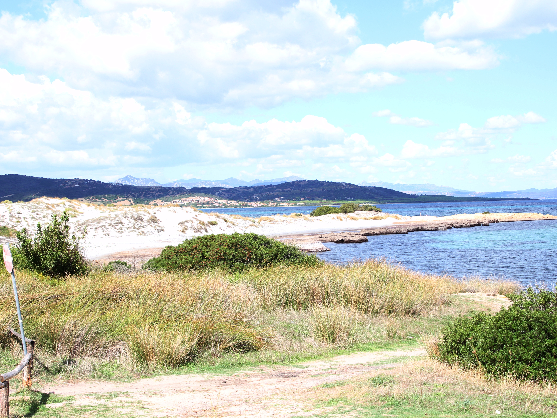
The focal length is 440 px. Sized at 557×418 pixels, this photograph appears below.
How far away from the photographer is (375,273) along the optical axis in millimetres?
12953

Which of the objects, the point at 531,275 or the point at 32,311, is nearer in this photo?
the point at 32,311

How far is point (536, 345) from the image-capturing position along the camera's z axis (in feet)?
17.8

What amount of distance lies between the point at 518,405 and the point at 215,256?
1009cm

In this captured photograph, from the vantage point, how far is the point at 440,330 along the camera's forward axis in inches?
365

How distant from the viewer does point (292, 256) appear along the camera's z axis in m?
14.8

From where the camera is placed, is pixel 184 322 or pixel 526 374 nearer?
pixel 526 374

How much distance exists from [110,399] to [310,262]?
9.80m

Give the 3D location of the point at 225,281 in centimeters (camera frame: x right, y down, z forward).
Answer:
(-133, 183, 1093)

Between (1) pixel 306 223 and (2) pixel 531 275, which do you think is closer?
(2) pixel 531 275

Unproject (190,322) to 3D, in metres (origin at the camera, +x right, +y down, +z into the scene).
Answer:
(-1.59, 2.04, 7.81)

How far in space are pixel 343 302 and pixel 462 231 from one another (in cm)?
4325

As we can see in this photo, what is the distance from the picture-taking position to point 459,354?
20.1ft

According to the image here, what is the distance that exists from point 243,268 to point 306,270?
6.37ft

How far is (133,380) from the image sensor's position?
20.8ft

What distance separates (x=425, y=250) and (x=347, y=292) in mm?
22355

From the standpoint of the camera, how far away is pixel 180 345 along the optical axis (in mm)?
7152

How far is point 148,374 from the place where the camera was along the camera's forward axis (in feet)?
21.7

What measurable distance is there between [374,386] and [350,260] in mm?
16047

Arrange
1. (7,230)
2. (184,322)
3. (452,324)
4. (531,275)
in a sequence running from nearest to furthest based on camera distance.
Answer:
1. (184,322)
2. (452,324)
3. (531,275)
4. (7,230)

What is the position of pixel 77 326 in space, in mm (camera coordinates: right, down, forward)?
(-3403, 1982, 7305)

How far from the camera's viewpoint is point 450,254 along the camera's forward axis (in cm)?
2967

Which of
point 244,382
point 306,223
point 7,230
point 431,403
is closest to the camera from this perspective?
point 431,403
